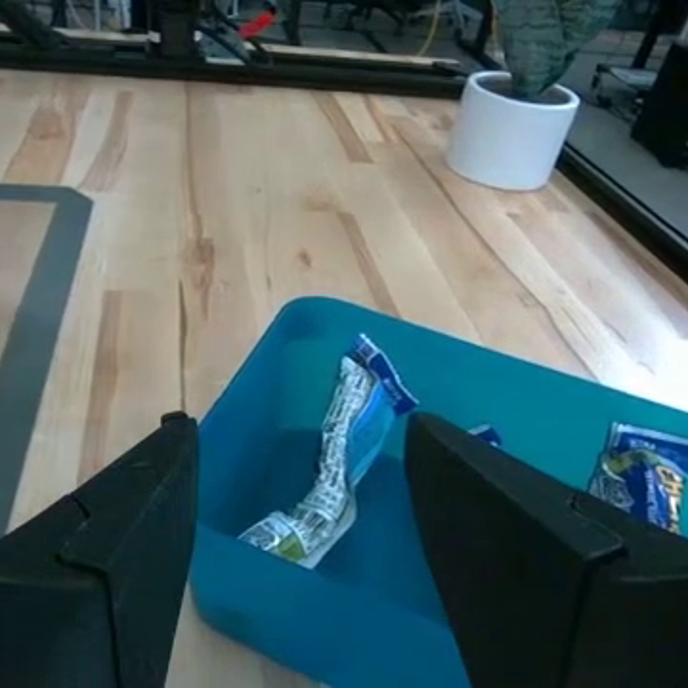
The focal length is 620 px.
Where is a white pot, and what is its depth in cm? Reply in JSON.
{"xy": [509, 134], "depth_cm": 51.3}
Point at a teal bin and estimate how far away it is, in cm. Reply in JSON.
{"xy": [343, 620], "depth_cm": 17.5}
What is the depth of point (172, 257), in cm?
40.2
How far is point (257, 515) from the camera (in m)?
0.254
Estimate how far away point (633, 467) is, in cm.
21.9
